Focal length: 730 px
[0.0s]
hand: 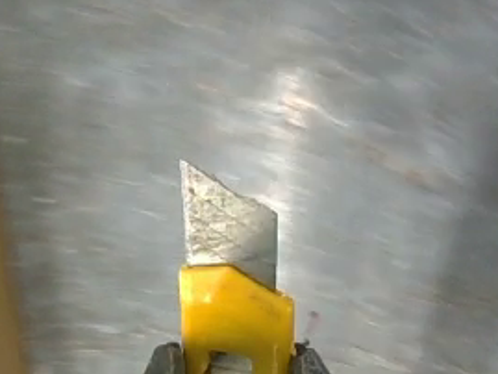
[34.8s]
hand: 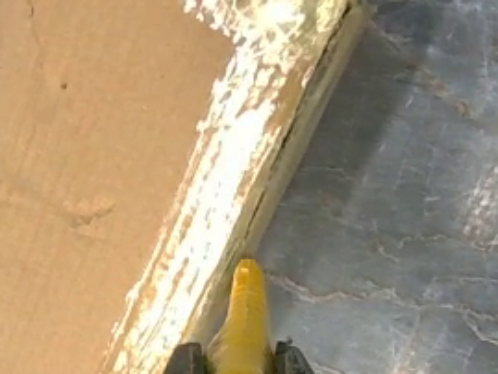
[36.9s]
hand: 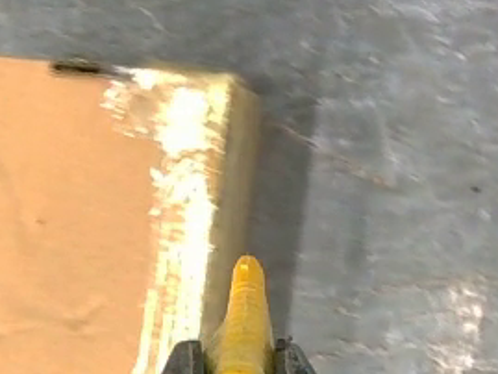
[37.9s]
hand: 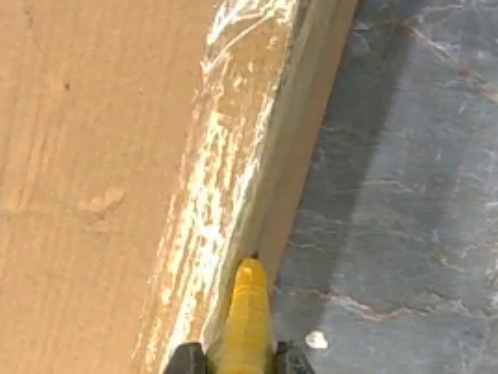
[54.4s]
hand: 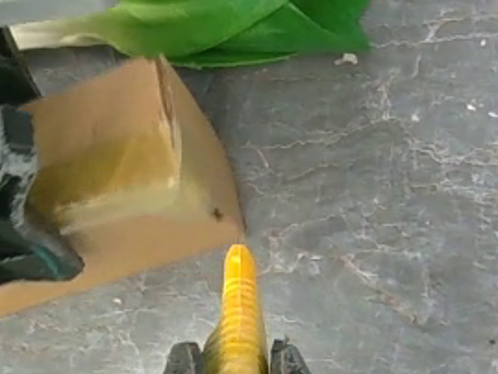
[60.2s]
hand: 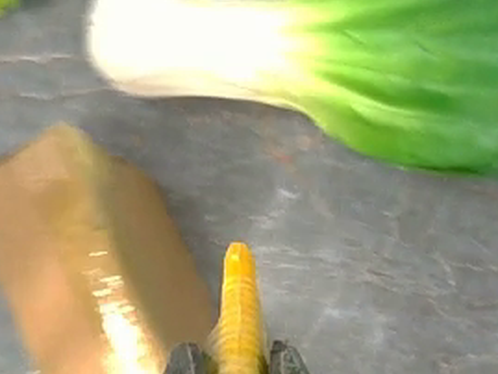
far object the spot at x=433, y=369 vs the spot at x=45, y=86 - The spot at x=45, y=86
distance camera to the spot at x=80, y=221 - 0.28 meters
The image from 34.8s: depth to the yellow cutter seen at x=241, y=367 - 0.12 meters
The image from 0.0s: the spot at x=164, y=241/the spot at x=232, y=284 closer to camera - The spot at x=232, y=284
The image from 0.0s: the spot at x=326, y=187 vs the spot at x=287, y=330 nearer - The spot at x=287, y=330
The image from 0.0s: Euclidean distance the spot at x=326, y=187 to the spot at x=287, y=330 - 0.11 meters
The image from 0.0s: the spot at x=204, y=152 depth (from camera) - 0.26 meters
